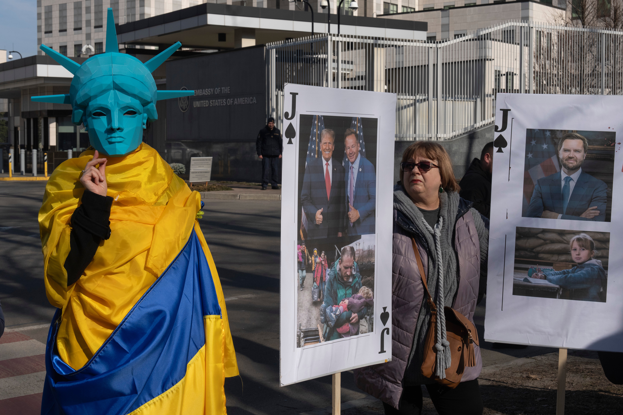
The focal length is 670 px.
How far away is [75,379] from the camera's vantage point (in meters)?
2.59

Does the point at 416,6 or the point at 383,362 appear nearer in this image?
the point at 383,362

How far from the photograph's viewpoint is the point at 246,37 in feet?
93.8

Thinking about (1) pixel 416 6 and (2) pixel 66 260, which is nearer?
(2) pixel 66 260

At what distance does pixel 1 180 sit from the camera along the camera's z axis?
26718 mm

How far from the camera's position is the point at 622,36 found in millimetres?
20026

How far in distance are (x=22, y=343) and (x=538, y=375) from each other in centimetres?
433

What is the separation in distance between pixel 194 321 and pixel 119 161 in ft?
2.36

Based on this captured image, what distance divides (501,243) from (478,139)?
15595 millimetres

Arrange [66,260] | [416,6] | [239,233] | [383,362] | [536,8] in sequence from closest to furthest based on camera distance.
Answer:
[66,260]
[383,362]
[239,233]
[536,8]
[416,6]

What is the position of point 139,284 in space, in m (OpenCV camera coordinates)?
(-0.67, 0.30, 2.65)

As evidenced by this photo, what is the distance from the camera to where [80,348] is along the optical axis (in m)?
2.60

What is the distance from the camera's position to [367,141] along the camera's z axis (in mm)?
3029

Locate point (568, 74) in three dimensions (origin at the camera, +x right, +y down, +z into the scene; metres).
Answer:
(7.13, -3.68, 18.69)

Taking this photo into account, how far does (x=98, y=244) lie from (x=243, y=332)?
385cm

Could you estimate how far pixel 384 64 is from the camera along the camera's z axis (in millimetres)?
18940

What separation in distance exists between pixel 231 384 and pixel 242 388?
25.7 inches

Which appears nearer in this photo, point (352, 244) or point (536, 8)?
point (352, 244)

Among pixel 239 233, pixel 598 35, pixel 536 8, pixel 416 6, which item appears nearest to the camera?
pixel 239 233

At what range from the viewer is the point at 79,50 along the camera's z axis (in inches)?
2947

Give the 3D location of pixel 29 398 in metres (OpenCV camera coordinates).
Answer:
(-1.92, 1.30, 4.61)

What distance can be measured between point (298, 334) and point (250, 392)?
228cm

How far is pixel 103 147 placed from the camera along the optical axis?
2750mm
